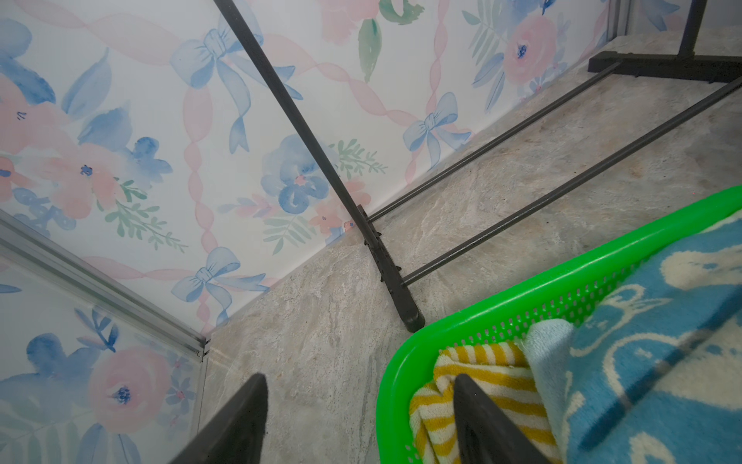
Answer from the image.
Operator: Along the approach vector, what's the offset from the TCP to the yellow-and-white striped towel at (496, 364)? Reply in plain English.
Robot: 3.5 inches in the pointing direction.
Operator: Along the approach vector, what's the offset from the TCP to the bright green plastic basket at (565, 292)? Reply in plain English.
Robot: 4.3 inches in the pointing direction.
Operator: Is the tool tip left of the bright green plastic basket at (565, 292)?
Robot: Yes.
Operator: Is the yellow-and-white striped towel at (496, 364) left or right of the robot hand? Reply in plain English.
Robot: From what I can see, right.
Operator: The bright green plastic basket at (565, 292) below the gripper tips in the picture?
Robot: No.
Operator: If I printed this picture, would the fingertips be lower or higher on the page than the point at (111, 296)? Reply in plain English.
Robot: The fingertips are lower in the picture.
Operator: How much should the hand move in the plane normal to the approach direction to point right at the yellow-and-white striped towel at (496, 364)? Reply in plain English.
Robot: Move 4.3 inches to the right and 4.0 inches down.
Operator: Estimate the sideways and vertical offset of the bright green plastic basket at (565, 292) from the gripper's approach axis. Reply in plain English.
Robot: To center the bright green plastic basket at (565, 292) on the tool axis, the gripper moves 6.5 inches to the right and 1.8 inches down.
